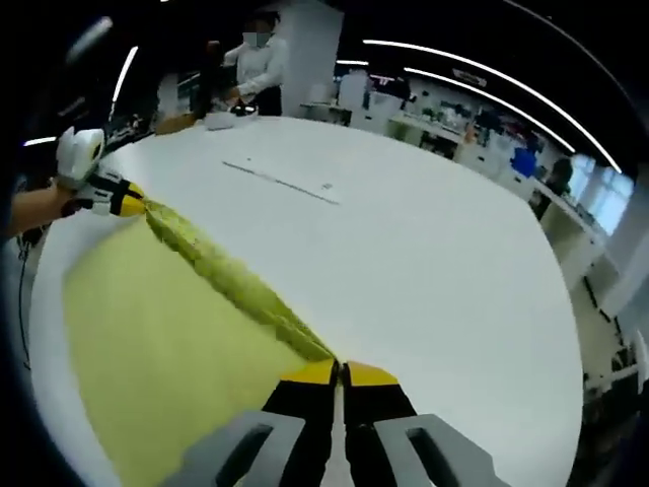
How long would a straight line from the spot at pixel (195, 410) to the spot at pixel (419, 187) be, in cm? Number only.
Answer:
47.0
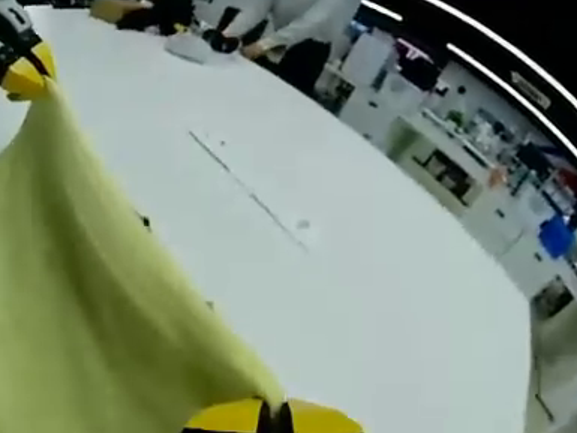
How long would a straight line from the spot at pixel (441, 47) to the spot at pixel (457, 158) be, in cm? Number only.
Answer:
378.1
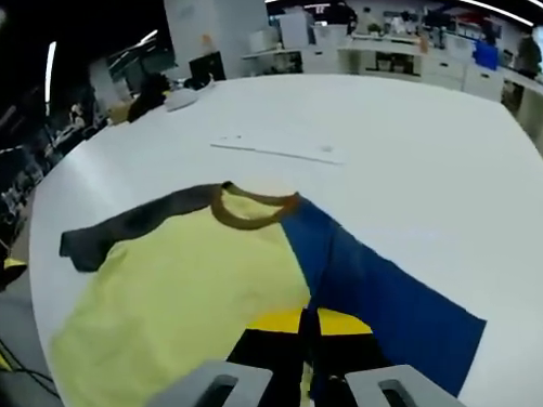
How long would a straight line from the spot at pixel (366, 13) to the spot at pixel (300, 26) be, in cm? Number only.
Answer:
338.7
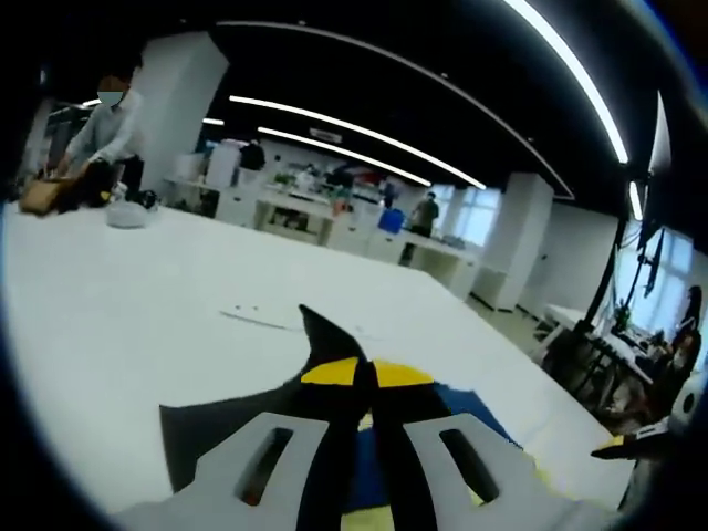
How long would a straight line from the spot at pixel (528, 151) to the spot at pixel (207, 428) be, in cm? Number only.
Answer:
416.2
